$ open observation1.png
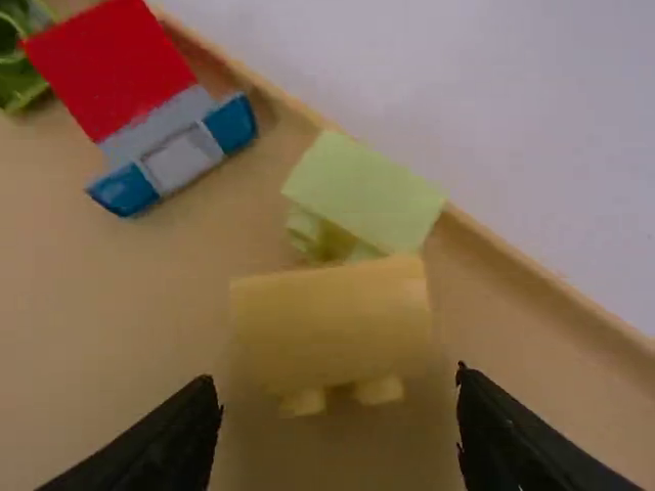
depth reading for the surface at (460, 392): 95 millimeters
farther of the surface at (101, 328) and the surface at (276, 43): The surface at (276, 43)
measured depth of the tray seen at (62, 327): 108 millimeters
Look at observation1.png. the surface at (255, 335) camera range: 79 millimeters
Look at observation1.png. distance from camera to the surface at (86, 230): 116 millimeters
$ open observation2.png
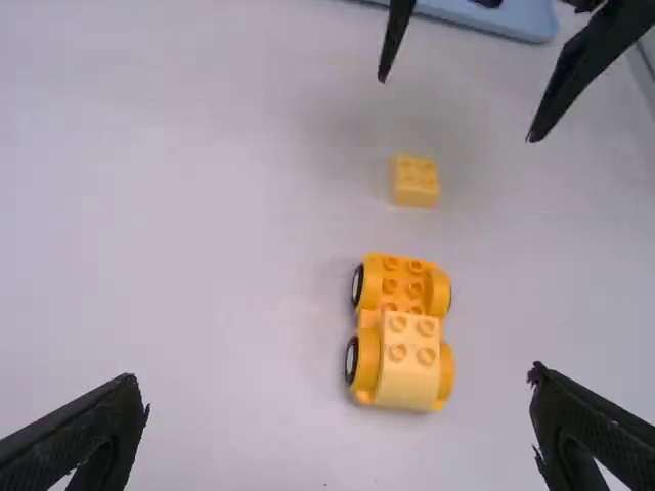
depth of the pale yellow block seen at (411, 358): 216 millimeters
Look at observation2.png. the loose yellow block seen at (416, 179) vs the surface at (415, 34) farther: The surface at (415, 34)
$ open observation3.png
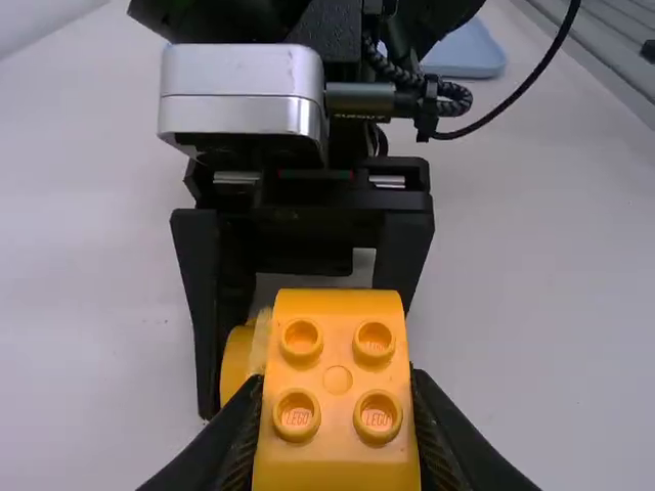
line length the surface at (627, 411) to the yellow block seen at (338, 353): 156 millimeters
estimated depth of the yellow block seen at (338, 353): 87 millimeters
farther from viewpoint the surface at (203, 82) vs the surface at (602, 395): The surface at (602, 395)
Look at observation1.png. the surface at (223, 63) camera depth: 123 millimeters
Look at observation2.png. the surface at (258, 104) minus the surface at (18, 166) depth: 66 millimeters
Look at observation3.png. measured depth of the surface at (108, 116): 358 millimeters
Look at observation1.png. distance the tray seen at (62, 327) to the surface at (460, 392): 106 millimeters
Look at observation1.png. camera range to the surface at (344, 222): 85 millimeters
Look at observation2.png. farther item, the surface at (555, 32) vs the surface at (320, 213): The surface at (555, 32)
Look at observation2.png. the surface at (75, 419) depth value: 71 millimeters
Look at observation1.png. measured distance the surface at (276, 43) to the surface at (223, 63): 27 millimeters
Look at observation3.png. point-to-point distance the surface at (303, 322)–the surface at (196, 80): 64 millimeters
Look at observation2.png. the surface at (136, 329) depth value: 238 millimeters
